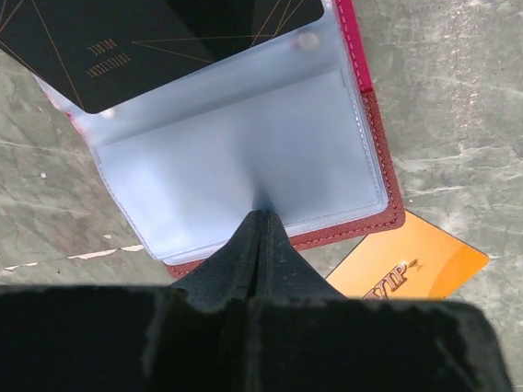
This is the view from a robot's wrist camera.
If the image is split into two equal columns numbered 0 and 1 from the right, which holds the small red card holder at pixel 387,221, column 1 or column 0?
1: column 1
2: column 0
2
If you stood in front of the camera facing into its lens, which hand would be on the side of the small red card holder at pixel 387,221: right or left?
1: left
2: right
1
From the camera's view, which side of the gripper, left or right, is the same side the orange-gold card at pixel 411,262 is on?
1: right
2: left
1
